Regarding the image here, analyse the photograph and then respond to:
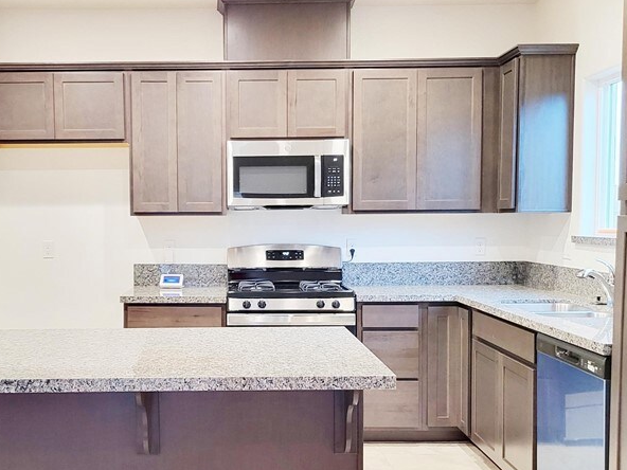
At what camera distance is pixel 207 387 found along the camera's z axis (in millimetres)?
1651

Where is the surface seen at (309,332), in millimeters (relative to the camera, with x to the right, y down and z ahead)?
(-19, 367, 2346)

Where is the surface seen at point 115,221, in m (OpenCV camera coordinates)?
(-1.35, -0.09, 4.14)

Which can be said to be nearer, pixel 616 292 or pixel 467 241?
pixel 616 292

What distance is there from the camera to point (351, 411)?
1.95 m

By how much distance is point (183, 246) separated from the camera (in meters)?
4.19

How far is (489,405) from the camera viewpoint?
3417 mm

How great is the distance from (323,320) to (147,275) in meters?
1.29

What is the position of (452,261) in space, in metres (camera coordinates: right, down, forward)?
(0.92, 0.19, 4.38)

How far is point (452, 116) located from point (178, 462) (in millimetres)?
2846

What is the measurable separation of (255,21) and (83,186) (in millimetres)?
1572

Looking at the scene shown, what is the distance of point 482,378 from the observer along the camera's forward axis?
3.52 meters

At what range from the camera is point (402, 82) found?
400 cm

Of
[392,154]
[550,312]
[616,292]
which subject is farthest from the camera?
[392,154]

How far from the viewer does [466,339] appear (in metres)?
3.69

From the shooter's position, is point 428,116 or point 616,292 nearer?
point 616,292

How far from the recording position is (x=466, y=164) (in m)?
4.06

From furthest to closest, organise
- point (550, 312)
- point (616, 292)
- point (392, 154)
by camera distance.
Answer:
point (392, 154) → point (550, 312) → point (616, 292)

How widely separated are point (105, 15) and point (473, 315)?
2992 mm

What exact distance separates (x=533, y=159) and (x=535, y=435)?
167 cm

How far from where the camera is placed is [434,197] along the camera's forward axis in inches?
159

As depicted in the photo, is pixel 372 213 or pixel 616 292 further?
pixel 372 213

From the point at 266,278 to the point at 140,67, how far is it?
158cm
